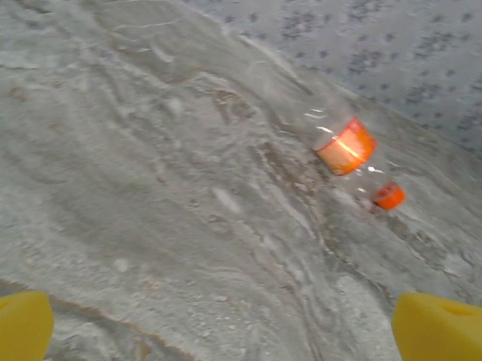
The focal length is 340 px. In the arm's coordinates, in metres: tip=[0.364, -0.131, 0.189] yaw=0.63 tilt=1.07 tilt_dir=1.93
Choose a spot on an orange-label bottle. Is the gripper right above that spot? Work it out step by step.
Orange-label bottle: at (353, 147)
Spot straight below the gripper: (109, 360)
Offset right in the picture: about 0.210 m
Offset up in the picture: about 0.205 m
Picture right, in the arm's axes = (cos(yaw), sin(yaw)) = (cos(0.63), sin(0.63)) = (0.808, 0.589)
Picture up, in the arm's axes = (-sin(yaw), cos(yaw)) = (-0.589, 0.808)
Move = offset right * picture right + offset up * picture up = 0.210 * (0.808, 0.589) + 0.205 * (-0.589, 0.808) = (0.049, 0.289) m
New position = tip + move = (0.364, -0.131) + (0.049, 0.289) = (0.413, 0.158) m
Length of the move = sqrt(0.049^2 + 0.289^2) = 0.293 m
Lined up (within 0.02 m)? 0.293 >= 0.02, so no
